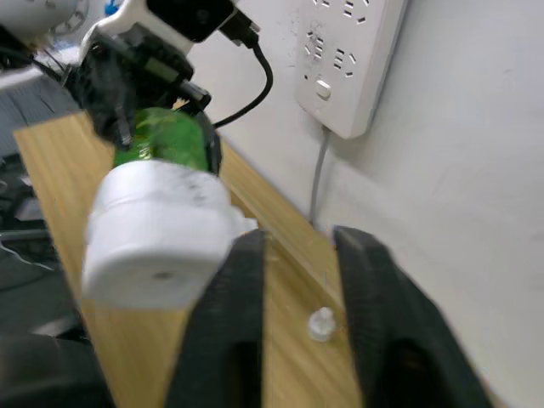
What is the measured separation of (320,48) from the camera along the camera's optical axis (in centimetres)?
28.7

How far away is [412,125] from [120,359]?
0.350 m

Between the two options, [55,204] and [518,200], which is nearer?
[518,200]

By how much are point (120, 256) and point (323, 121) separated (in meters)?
0.269

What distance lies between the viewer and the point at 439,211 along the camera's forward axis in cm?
30.3

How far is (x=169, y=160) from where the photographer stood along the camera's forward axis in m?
0.135

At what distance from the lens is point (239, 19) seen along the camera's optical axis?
0.207m

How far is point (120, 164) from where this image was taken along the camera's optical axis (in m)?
0.131

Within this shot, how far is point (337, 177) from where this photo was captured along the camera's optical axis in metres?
0.405

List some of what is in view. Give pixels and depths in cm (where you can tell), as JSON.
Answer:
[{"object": "strip", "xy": [349, 53], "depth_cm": 26.4}, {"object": "small clear cap", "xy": [320, 324]}]

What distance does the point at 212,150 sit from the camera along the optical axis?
0.182 metres

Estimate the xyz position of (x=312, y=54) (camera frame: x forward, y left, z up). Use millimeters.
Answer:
(299, -37, 134)

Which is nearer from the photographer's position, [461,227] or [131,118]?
[131,118]

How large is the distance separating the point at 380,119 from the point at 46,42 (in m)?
0.289

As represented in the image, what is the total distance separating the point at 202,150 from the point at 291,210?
32.0cm

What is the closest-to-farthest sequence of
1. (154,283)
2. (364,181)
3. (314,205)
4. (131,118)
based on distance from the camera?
(154,283), (131,118), (364,181), (314,205)

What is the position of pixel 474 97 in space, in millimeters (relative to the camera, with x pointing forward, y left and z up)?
(234, -145, 75)

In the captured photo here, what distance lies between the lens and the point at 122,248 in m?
0.092
